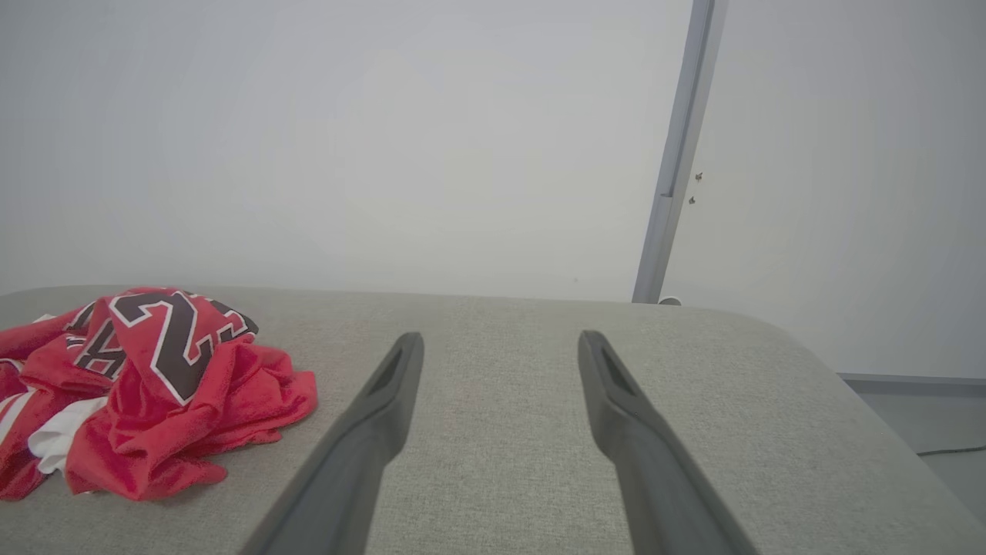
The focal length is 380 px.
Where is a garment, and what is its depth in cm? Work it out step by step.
Location: (155, 390)
Endpoints: (158, 288), (158, 497)
Apparent span = 497 - 288 = 209 px
Actual span ≈ 12.8 cm
Depth = focal length × actual span / apparent span = 380 × 12.8 / 209 = 23.3 cm
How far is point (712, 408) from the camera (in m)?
0.305
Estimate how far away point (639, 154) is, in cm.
56.0
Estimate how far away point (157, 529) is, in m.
0.212
